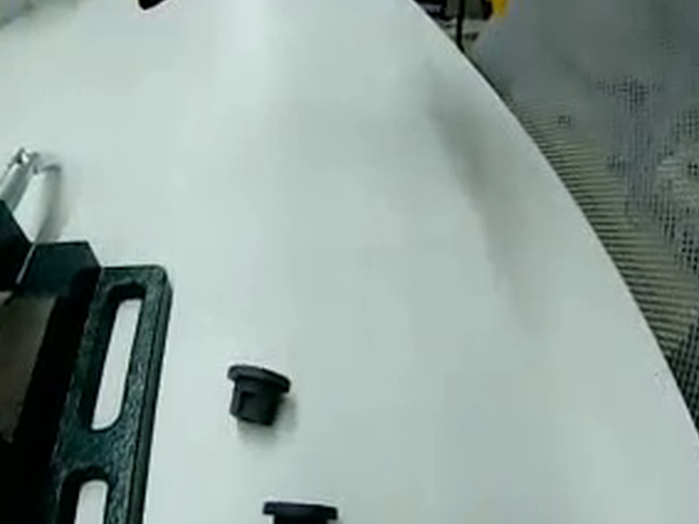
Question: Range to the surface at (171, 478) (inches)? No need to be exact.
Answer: Roughly 5 inches from the viewpoint.

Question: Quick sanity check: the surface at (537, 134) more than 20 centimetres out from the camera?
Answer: yep

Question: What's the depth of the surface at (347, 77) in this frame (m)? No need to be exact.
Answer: That's 0.34 metres.

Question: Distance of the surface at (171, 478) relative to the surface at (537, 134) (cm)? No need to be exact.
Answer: About 28 centimetres apart.

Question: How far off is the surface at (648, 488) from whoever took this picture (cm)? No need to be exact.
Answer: Somewhere near 14 centimetres.

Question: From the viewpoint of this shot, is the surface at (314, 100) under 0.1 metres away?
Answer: nope

